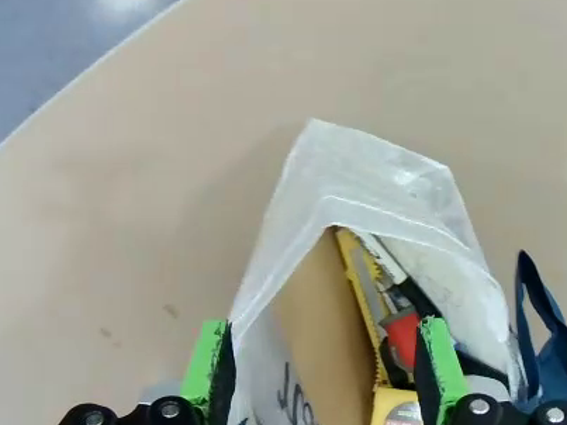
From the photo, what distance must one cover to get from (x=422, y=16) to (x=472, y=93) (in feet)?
0.264

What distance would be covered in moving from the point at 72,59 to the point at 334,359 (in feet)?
3.606

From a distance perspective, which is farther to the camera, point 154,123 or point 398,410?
point 154,123

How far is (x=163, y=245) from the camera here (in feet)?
1.287

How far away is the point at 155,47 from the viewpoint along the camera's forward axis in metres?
0.382

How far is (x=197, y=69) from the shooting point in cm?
38.8

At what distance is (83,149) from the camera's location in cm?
38.0

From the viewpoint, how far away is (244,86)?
39.3 centimetres

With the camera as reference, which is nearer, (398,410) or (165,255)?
(398,410)

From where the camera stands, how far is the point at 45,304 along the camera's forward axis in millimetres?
382

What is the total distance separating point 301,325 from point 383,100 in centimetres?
19.2

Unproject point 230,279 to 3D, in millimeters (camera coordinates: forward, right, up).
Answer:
(400, -43, -53)

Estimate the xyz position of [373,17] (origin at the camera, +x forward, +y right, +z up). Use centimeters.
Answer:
(40.2, 7.4, 16.3)

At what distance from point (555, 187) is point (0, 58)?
1.289 m

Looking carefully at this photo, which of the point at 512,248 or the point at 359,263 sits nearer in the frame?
the point at 359,263

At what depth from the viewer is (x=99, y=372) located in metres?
0.390

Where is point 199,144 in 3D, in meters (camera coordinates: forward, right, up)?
(0.392, -0.066, 0.053)

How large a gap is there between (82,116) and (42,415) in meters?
0.255

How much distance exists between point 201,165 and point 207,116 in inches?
1.52

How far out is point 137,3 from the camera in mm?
1190

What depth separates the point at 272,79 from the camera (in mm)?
396
